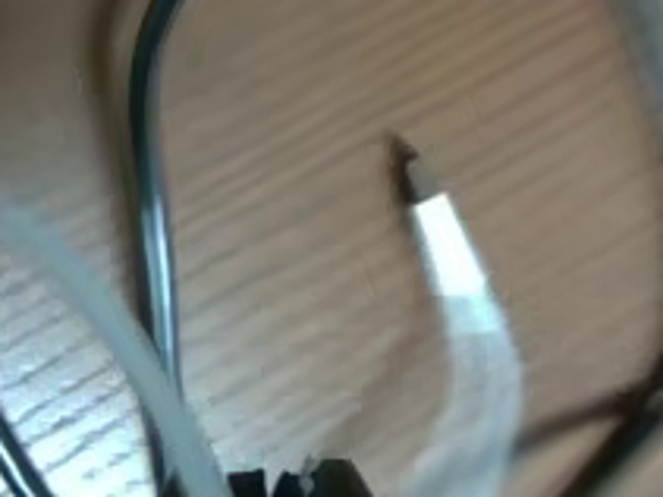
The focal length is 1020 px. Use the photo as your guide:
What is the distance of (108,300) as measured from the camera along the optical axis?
0.159m

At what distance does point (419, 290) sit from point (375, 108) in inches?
1.38

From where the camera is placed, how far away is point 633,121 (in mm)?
207

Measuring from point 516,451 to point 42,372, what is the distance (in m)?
0.099

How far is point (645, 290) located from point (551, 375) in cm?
2.8

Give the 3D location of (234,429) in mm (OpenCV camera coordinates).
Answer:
(-17, 30, 176)

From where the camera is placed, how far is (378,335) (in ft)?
0.612

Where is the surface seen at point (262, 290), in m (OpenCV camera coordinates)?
(-0.012, 0.007, 0.173)

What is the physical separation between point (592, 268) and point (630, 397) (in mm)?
32

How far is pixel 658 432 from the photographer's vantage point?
22.8 centimetres

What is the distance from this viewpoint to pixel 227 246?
0.168m

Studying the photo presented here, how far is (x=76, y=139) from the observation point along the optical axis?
0.152 meters

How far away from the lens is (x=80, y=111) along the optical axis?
0.151m

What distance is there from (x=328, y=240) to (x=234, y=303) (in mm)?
20

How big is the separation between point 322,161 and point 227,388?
0.041 metres

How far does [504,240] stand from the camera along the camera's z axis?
196 millimetres

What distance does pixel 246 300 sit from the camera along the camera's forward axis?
0.172m

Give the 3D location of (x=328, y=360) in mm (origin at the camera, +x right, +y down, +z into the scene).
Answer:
(-1, 19, 182)
